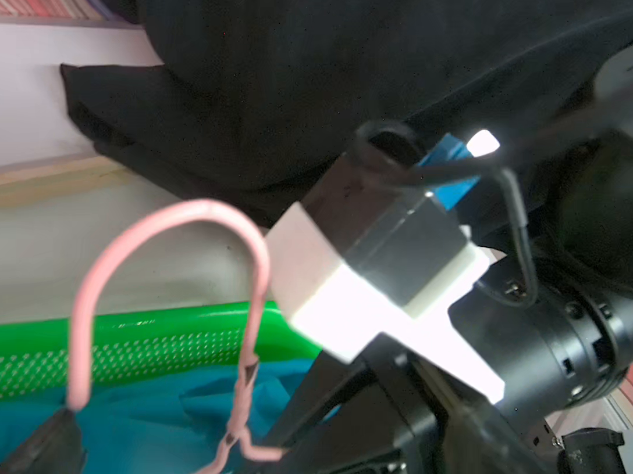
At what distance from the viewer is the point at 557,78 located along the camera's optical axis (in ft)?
0.87

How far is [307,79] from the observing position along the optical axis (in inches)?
12.27

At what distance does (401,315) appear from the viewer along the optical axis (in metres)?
0.11

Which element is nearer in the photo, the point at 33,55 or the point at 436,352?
the point at 436,352

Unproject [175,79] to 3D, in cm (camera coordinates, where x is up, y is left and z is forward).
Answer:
(16.9, 16.2, 41.6)

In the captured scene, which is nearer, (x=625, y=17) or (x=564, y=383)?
(x=564, y=383)

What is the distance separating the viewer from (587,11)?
9.41 inches

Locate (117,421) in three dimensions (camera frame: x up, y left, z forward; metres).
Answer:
(-0.123, 0.144, 0.269)

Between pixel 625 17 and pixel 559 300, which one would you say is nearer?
pixel 559 300

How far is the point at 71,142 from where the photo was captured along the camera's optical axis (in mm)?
405

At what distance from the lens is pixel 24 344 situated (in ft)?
0.76

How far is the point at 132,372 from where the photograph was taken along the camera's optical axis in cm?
31.1

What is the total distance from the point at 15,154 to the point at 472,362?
44.6 cm

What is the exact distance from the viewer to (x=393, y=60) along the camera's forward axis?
27.8 cm

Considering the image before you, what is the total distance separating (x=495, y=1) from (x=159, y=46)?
30.9 cm

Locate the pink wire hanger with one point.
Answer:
(86, 302)

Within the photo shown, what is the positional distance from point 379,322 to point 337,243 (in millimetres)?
23

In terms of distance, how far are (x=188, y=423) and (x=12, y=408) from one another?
12.1 centimetres
